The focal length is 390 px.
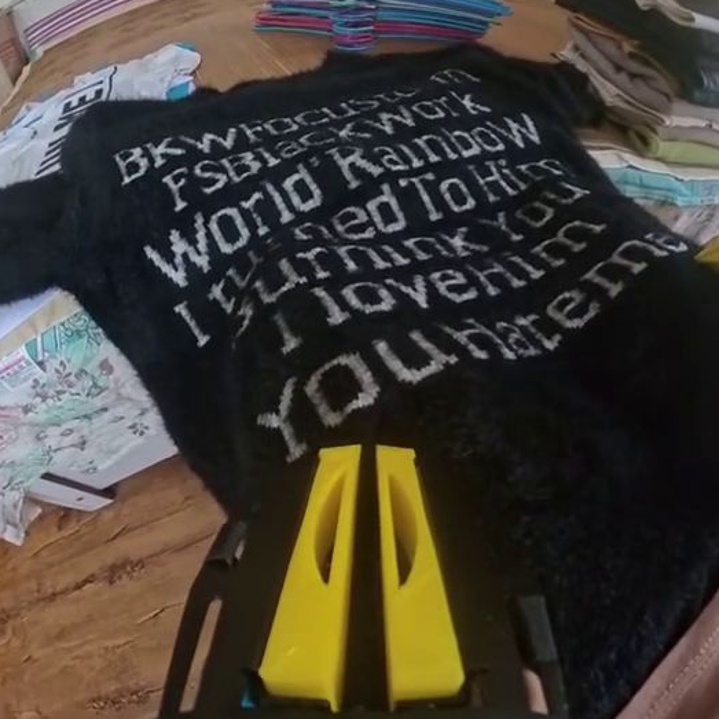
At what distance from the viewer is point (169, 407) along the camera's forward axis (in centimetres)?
32.4

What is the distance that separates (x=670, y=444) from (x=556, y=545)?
93 mm

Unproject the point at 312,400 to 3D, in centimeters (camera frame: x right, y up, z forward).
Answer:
(-2.4, -2.1, 20.0)

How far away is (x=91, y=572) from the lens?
0.708 meters

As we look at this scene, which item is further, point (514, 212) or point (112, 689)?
point (112, 689)

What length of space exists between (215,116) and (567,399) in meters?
0.464

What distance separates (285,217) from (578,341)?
0.266 metres

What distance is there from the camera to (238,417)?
0.244 metres

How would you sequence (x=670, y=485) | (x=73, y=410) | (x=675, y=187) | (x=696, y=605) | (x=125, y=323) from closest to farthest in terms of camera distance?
(x=696, y=605) < (x=670, y=485) < (x=125, y=323) < (x=73, y=410) < (x=675, y=187)

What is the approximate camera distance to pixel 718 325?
0.626 feet

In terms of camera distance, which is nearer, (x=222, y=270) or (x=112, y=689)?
(x=222, y=270)

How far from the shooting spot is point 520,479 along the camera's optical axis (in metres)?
0.151

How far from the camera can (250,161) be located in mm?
364

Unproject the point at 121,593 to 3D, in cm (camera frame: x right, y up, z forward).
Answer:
(-56.8, -50.5, 68.8)

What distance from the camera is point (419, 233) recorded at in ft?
1.083

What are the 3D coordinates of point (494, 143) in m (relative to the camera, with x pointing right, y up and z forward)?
(0.144, 0.247, 0.393)

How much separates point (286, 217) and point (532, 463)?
29.7 centimetres

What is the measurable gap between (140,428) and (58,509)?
562 mm

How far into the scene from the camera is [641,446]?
16.3cm

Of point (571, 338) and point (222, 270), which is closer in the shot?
point (571, 338)

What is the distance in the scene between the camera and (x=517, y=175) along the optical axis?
15.02 inches

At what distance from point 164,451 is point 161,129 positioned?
0.581m

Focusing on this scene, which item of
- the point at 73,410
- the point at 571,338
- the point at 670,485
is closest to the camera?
the point at 670,485
